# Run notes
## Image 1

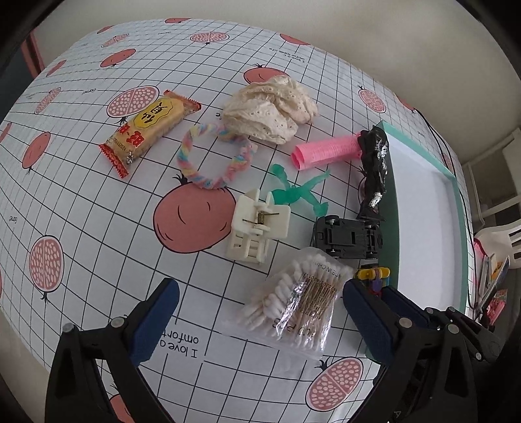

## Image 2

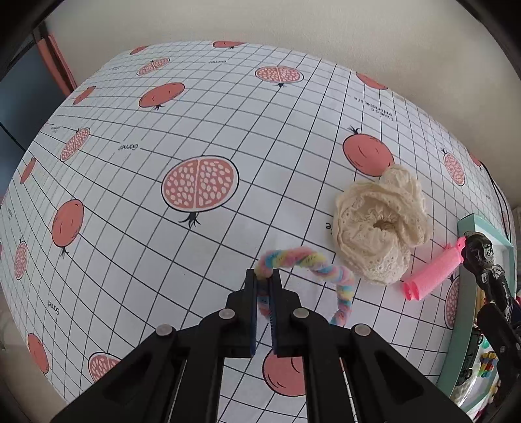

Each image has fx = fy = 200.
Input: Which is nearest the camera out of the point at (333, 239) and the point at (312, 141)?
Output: the point at (333, 239)
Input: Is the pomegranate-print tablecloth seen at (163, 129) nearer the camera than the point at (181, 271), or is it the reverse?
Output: the point at (181, 271)
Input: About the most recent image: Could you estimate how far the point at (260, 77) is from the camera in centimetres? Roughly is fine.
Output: 24 cm
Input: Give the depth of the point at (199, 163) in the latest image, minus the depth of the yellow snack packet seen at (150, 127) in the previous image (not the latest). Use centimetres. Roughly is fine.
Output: 4 cm
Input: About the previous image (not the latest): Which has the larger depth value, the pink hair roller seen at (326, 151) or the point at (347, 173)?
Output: the point at (347, 173)
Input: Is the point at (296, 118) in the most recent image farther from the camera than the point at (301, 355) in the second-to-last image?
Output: yes
